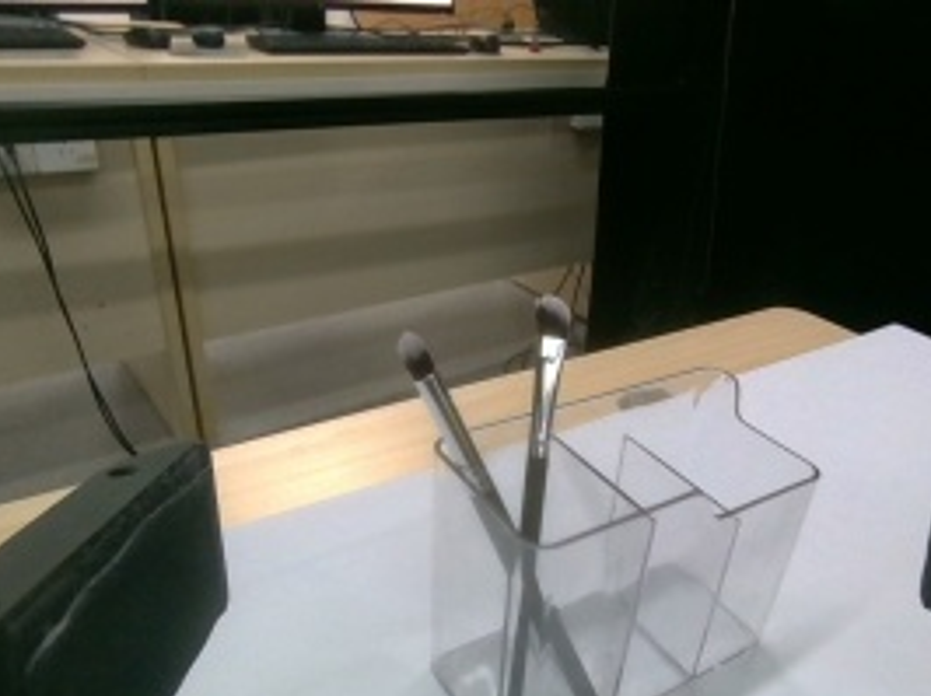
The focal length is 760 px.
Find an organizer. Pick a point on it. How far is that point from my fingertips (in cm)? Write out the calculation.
Where the fingertips would meet: pixel (563, 469), depth ≈ 11.4 cm
Organizer: pixel (593, 613), depth ≈ 22.6 cm
Ahead = object depth - fingertip depth = 22.6 - 11.4 = 11.2 cm
Right of the fingertips ≈ 1.9 cm
Down from the fingertips ≈ 5.0 cm
Distance = sqrt(ahead^2 + right^2 + down^2) = sqrt(11.2^2 + 1.9^2 + 5.0^2) = 12.4 cm
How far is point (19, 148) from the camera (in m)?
1.11
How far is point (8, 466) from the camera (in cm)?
143.6
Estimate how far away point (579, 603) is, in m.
0.22
